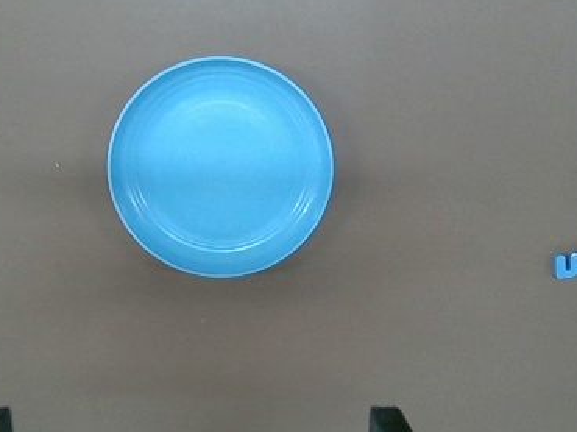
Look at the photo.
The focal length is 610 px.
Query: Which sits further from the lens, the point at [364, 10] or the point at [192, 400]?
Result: the point at [192, 400]
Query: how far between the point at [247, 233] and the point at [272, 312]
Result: about 0.087 m
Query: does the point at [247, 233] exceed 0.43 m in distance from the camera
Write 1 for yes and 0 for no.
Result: 1
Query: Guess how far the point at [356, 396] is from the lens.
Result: about 0.621 m
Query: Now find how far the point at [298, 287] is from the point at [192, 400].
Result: about 0.158 m
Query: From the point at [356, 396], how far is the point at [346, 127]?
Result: about 0.271 m
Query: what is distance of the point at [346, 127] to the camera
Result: about 0.551 m
